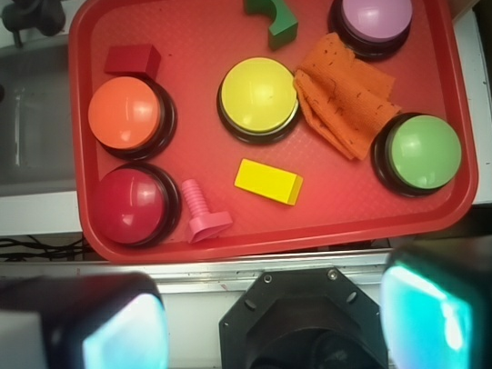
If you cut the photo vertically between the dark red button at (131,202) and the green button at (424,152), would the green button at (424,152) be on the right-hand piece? yes
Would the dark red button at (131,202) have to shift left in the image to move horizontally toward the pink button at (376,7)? no
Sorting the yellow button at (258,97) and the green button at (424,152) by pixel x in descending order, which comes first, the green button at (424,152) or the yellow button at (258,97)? the green button
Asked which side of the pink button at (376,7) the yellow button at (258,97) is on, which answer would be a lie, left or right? right
